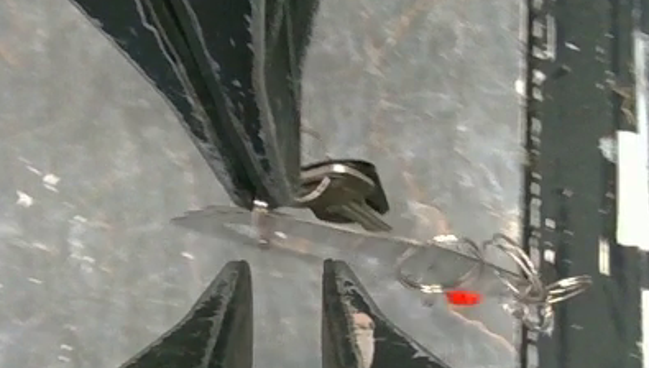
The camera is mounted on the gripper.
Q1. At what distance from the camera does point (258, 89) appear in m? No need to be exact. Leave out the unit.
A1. 0.13

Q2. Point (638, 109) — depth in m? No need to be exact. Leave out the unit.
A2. 0.43

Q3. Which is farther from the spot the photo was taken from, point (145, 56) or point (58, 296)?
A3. point (58, 296)

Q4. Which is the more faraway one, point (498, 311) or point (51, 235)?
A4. point (51, 235)

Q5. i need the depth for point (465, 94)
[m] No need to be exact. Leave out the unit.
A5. 0.46

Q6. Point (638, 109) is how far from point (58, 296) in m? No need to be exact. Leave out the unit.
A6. 0.39

